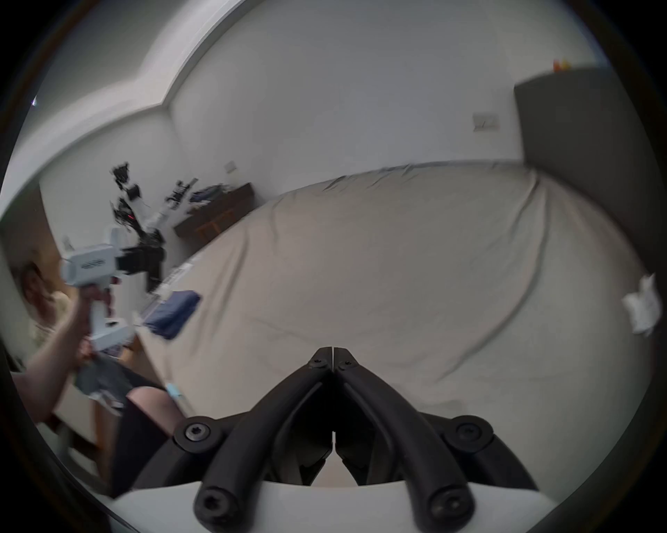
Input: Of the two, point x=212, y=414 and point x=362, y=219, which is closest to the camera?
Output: point x=212, y=414
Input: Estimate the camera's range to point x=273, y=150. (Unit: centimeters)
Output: 143.5 cm
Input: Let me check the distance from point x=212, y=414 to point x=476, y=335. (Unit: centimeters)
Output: 41.2 cm
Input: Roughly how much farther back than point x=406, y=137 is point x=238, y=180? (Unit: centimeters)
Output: 74.8 cm
